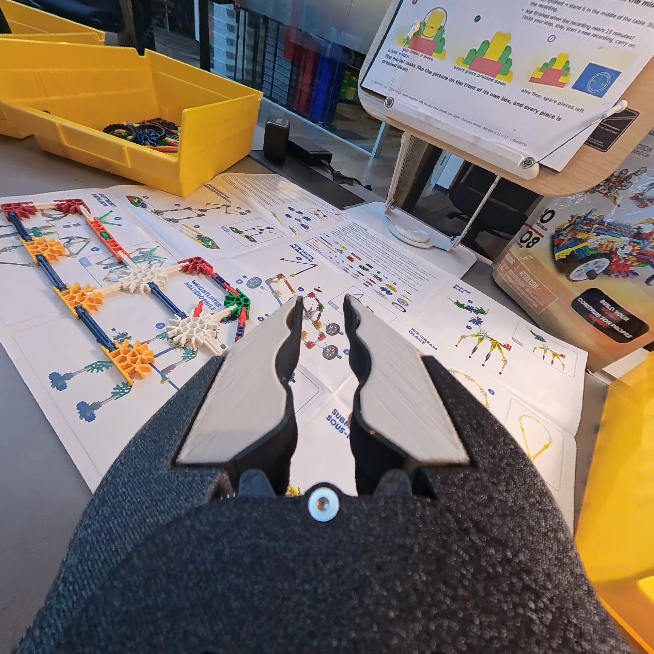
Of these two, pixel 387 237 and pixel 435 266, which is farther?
pixel 387 237

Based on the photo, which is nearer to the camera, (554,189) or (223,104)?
(554,189)

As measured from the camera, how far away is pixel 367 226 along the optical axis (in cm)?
46.1

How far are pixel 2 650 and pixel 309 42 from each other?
219.11 inches

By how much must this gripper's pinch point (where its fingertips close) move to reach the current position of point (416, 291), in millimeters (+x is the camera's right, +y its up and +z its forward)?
(120, 33, 213)

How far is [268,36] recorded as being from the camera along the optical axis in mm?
4152

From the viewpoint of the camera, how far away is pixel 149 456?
0.208ft

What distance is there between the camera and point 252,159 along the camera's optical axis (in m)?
0.539

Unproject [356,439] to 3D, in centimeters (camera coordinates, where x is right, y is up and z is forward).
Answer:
(0.8, -3.1, 7.6)

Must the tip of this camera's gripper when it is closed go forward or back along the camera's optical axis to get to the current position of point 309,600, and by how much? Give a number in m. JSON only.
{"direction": "back", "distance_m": 0.112}

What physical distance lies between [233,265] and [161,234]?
89 millimetres

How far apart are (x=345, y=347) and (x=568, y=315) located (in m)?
0.312

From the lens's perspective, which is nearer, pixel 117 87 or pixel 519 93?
pixel 519 93

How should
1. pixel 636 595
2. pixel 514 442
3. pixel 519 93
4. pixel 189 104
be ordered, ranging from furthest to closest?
pixel 189 104 → pixel 519 93 → pixel 636 595 → pixel 514 442

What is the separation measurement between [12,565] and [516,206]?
99.74 inches

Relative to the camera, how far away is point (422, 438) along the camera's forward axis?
6.8 cm

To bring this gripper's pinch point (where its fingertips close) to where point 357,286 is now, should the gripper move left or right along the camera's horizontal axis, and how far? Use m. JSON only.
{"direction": "right", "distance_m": 0.038}

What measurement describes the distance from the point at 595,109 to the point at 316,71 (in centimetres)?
510.4

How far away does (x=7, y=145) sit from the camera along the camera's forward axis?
1.133 ft

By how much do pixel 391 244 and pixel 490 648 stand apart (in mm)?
441

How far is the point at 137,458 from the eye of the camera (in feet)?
0.206

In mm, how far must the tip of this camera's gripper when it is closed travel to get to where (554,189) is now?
341

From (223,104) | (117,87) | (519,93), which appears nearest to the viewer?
(519,93)

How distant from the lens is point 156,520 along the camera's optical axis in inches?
2.07

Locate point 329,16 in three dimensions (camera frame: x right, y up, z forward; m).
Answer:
(0.029, 4.013, 3.551)

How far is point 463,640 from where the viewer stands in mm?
38

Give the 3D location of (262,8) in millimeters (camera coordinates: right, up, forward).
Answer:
(-931, 4577, 3937)
